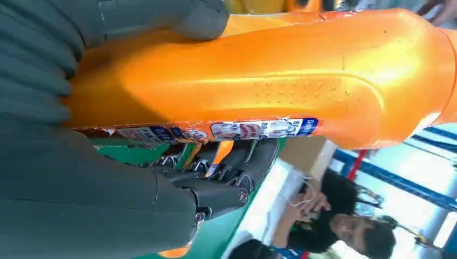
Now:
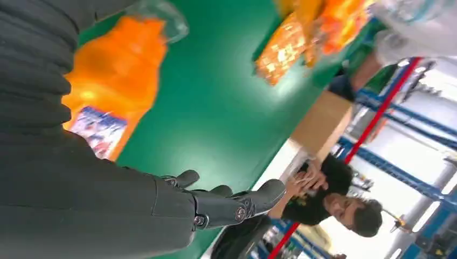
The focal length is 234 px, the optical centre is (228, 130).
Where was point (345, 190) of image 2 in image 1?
[351, 209]
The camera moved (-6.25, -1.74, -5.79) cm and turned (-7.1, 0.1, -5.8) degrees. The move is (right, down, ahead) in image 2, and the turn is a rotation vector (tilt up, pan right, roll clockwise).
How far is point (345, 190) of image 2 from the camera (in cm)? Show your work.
Match in image 1: (351, 209)
Lens distortion: small
Without the rotation = (351, 209) rotated by (7.1, -0.1, 5.8) degrees = (339, 189)
Shift in x = 339 - 345 = -6 px, too small to triangulate
Estimated depth ≈ 147.9 cm
